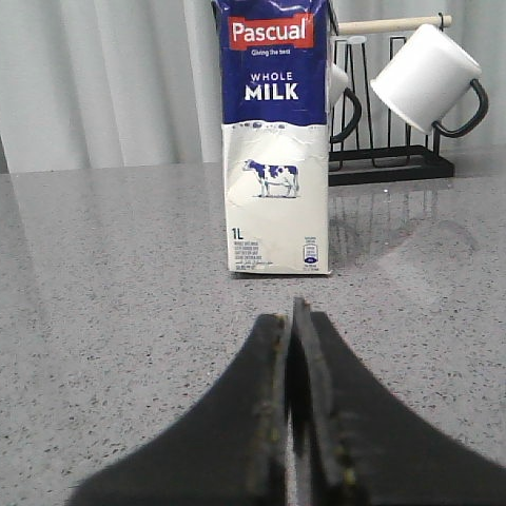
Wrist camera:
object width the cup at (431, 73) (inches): 4.6
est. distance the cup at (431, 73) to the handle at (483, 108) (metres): 0.069
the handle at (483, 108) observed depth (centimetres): 56.0
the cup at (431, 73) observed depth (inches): 21.5
